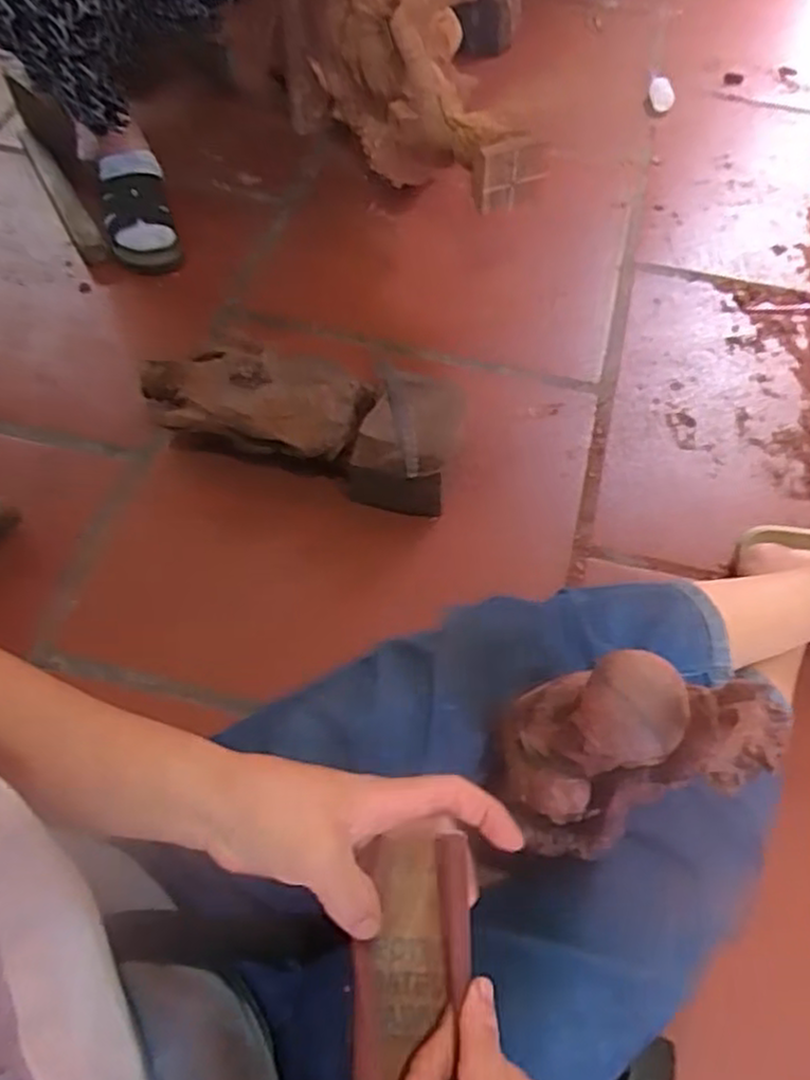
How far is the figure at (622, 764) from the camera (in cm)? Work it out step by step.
Edge pixels: (504, 804), (769, 681)
True span: about 16.0 cm
Span in the image = sqrt((769 - 504)^2 + (804 - 681)^2) = 292 px
Focal length: about 760 px
Depth = focal length * true span / span in the image = 760 * 16.0 / 292 = 41.6 cm
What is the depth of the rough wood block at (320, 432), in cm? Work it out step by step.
Edge pixels: (141, 391), (452, 450)
True span: about 37.0 cm
Span in the image = sqrt((452 - 141)^2 + (450 - 391)^2) = 317 px
Depth = focal length * true span / span in the image = 760 * 37.0 / 317 = 88.7 cm
